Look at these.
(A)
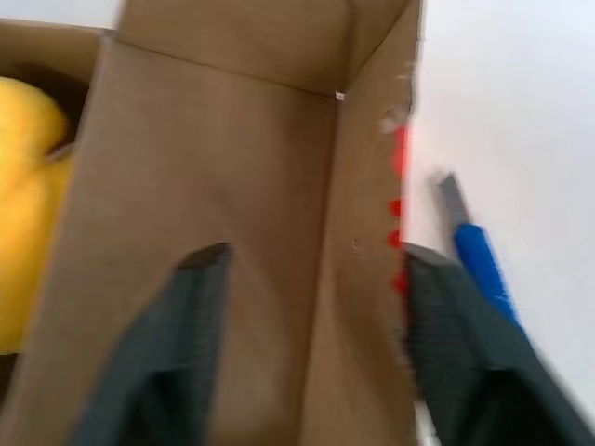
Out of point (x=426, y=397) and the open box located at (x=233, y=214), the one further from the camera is the open box located at (x=233, y=214).
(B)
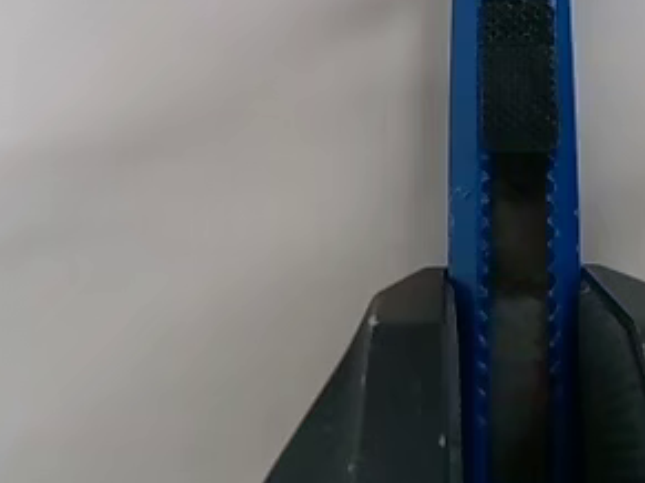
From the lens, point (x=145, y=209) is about 4.4 inches away.
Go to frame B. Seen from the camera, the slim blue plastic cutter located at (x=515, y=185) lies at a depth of 3.7 inches.
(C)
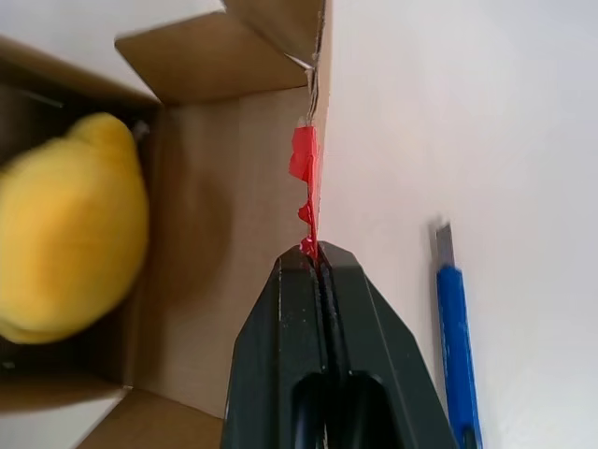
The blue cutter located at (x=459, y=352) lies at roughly 7.9 inches from the camera.
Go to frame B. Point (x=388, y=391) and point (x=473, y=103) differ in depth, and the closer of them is point (x=388, y=391).
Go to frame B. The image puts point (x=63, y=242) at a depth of 4.5 inches.
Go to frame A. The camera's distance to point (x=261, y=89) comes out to 6.0 inches.
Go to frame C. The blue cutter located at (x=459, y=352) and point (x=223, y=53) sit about 7.6 inches from each other.
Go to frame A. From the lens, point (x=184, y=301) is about 2.7 inches away.
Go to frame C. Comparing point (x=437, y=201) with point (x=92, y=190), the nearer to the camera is point (x=92, y=190).
